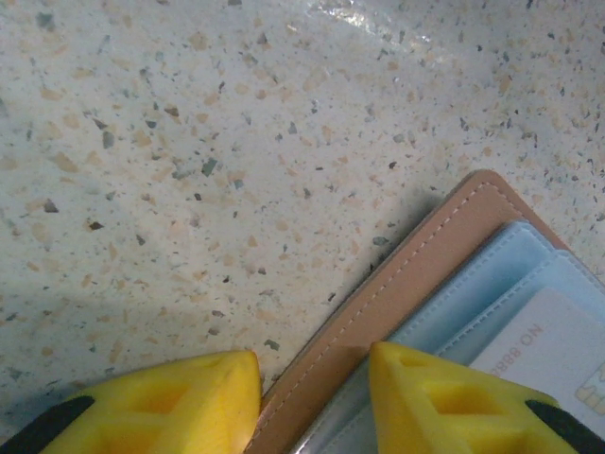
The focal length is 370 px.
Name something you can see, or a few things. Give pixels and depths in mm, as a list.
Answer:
- card holder [416, 275]: 90 mm
- table [189, 142]: 78 mm

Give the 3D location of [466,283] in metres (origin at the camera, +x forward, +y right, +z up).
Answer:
(0.089, 0.040, -0.014)

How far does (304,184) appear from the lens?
88mm

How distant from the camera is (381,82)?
0.301ft

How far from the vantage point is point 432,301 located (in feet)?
0.293

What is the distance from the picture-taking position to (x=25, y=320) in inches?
2.81

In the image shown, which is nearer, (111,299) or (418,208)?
(111,299)

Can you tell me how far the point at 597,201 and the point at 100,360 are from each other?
0.158 meters

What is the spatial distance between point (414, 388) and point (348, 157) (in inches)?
2.10

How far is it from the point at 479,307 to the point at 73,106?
0.099 m

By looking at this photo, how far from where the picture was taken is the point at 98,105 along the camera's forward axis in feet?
0.233

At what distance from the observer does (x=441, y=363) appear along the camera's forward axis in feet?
0.250

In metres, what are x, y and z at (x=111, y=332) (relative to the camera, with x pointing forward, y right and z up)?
(0.077, -0.040, -0.022)

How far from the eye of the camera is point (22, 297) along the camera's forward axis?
2.78 inches

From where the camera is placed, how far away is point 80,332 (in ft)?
0.247

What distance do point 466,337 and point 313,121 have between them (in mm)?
65

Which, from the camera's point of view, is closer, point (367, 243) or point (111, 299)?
point (111, 299)
